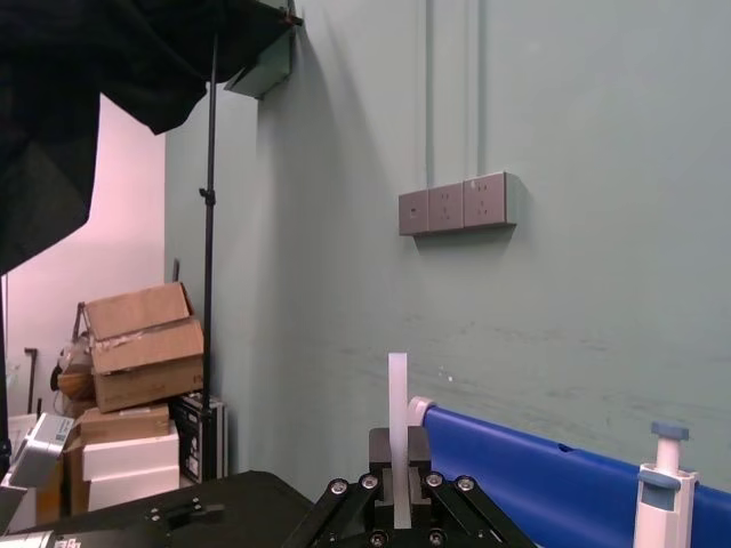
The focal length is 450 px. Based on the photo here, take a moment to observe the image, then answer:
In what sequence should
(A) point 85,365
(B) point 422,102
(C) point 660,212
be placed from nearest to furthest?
1. (C) point 660,212
2. (B) point 422,102
3. (A) point 85,365

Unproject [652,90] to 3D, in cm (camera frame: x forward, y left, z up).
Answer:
(60.7, -38.5, 26.0)

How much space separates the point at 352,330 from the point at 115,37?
2.992 feet

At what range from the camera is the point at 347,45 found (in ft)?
3.76

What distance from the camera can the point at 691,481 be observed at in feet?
0.81

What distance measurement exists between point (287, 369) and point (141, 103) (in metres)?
0.85

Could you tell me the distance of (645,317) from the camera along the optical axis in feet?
2.01

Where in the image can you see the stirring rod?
(399, 412)

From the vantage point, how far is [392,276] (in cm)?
101.7

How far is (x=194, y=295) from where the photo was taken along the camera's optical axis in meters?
2.11

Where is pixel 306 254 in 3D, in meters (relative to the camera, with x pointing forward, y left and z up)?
(1.305, 0.183, 0.079)

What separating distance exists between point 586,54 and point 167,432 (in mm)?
1708

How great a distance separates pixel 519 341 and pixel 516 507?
18.40 inches

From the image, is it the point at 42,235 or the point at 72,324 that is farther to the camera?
the point at 72,324

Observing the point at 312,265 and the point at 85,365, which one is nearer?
the point at 312,265

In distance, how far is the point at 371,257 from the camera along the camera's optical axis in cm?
107.3

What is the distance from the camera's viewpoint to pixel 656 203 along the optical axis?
603 millimetres

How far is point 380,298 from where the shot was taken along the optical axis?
104.6 cm
